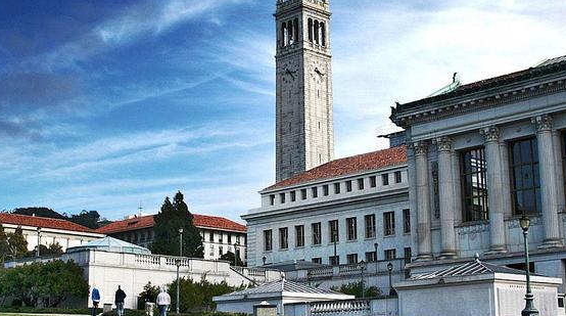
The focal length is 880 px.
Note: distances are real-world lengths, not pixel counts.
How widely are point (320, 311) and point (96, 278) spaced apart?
23780 millimetres

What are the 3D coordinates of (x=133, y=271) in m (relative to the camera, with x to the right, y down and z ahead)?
(-11.27, 8.54, 66.01)

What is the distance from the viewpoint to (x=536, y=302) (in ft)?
136

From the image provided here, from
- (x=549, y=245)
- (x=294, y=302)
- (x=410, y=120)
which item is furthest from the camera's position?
(x=410, y=120)

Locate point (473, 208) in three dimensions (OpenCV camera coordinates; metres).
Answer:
(13.75, 3.61, 63.46)

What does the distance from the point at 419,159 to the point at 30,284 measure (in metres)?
30.3

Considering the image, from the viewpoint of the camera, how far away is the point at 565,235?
57.2 meters

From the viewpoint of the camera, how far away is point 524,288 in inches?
1615

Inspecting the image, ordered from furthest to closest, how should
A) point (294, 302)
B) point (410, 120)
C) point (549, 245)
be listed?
point (410, 120), point (549, 245), point (294, 302)

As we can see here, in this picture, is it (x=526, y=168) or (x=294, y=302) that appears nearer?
(x=294, y=302)

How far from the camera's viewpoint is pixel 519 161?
61.5m

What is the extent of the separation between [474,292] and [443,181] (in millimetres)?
24629

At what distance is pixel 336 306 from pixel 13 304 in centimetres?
2959

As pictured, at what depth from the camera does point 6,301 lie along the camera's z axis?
67114 millimetres

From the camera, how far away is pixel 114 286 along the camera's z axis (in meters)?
64.6

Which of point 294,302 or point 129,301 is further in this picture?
point 129,301

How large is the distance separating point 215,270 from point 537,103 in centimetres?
2894

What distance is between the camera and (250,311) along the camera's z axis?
4887cm

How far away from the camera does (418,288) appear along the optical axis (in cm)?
4288

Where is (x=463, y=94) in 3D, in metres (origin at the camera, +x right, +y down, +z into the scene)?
(12.93, -4.54, 63.01)

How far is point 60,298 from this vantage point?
207 ft

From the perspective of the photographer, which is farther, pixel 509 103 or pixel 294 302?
pixel 509 103

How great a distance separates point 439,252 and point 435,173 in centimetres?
595
